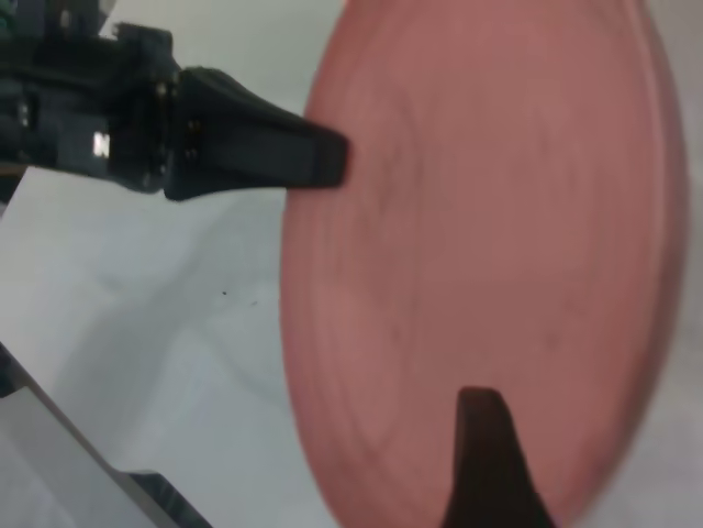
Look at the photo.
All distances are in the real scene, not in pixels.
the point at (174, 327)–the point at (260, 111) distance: 28.7 cm
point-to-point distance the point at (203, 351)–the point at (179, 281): 7.7 cm
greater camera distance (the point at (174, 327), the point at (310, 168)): the point at (174, 327)
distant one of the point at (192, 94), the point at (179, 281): the point at (179, 281)
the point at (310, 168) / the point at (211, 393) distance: 24.3 cm
